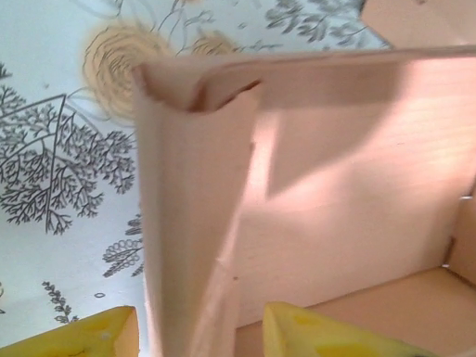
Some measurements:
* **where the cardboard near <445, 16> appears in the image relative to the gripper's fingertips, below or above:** above
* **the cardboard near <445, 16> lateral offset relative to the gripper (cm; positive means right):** 17.6
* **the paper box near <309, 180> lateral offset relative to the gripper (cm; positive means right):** 3.6
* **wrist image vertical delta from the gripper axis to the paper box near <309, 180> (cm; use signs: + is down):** -2.2
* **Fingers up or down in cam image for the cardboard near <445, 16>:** up
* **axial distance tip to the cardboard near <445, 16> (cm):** 21.4
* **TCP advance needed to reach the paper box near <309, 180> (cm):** 4.0
